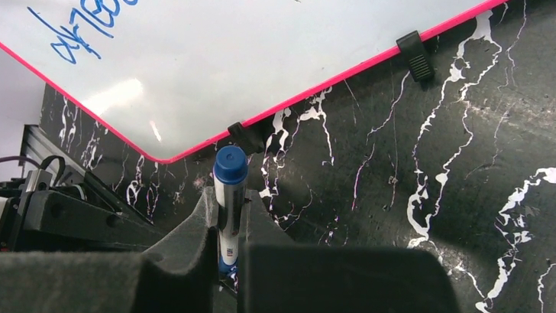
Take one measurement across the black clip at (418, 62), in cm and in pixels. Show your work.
Physical span ~ 3.2 cm
Endpoints: (406, 35), (426, 80)
Span in pixels = sqrt((426 - 406)**2 + (80 - 35)**2) = 49 px
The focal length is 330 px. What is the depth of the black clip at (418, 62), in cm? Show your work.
Depth = focal length * physical span / span in pixels = 330 * 3.2 / 49 = 21.6 cm
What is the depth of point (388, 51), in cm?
21.7
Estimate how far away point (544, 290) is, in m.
0.187
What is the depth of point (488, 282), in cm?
20.3
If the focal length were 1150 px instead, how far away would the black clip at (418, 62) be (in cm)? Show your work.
Depth = focal length * physical span / span in pixels = 1150 * 3.2 / 49 = 75.1 cm
